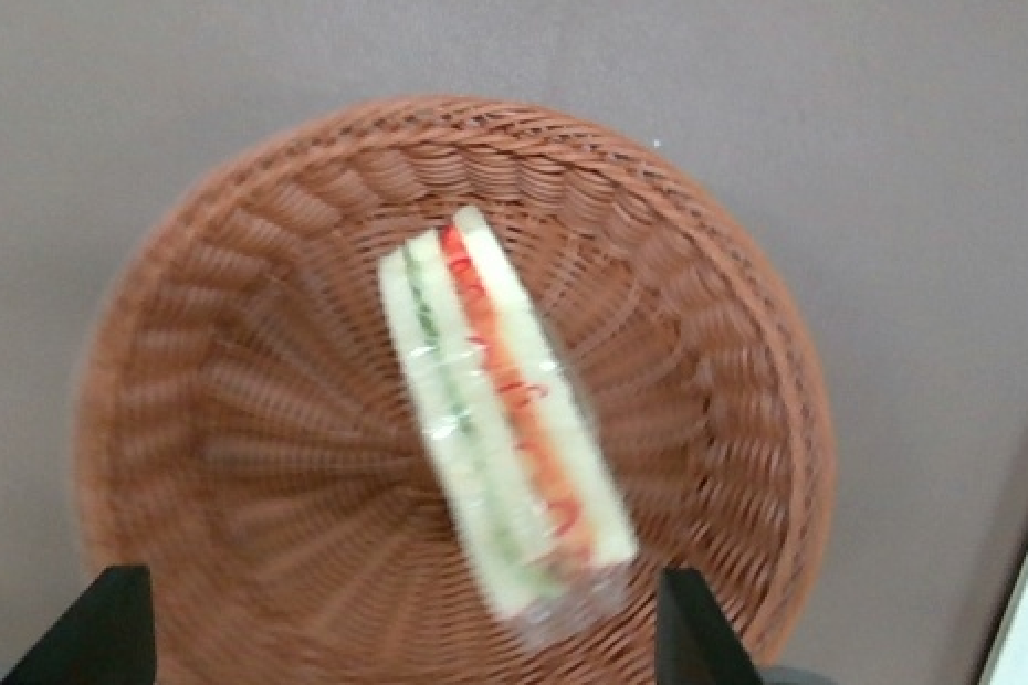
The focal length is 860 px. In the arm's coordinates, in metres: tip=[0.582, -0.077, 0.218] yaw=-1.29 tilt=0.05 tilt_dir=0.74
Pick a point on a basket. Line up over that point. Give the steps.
Basket: pixel (226, 383)
Going straight down, the gripper lands at: (444, 425)
Gap right in the picture ≈ -0.100 m
Gap up in the picture ≈ -0.002 m
Picture right, in the arm's axes = (cos(yaw), sin(yaw)) = (cos(-1.29), sin(-1.29)) = (0.277, -0.961)
Picture up, in the arm's axes = (-sin(yaw), cos(yaw)) = (0.961, 0.277)
Move = gap right * picture right + gap up * picture up = -0.100 * (0.277, -0.961) + (-0.002) * (0.961, 0.277) = (-0.030, 0.096) m
Goal = tip + move = (0.582, -0.077) + (-0.030, 0.096) = (0.552, 0.019) m
Distance to move = sqrt((-0.030)^2 + 0.096^2) = 0.101 m
Lined up already (within 0.02 m)? 0.101 >= 0.02, so no
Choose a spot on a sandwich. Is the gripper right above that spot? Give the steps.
Sandwich: pixel (502, 420)
Going straight down, the gripper lands at: (444, 425)
Gap right in the picture ≈ 0.019 m
Gap up in the picture ≈ 0.003 m
Picture right, in the arm's axes = (cos(yaw), sin(yaw)) = (cos(-1.29), sin(-1.29)) = (0.277, -0.961)
Picture up, in the arm's axes = (-sin(yaw), cos(yaw)) = (0.961, 0.277)
Move = gap right * picture right + gap up * picture up = 0.019 * (0.277, -0.961) + 0.003 * (0.961, 0.277) = (0.008, -0.017) m
Goal = tip + move = (0.582, -0.077) + (0.008, -0.017) = (0.590, -0.094) m
Distance to move = sqrt(0.008^2 + (-0.017)^2) = 0.019 m
Lined up (within 0.02 m)? 0.019 < 0.02, so yes
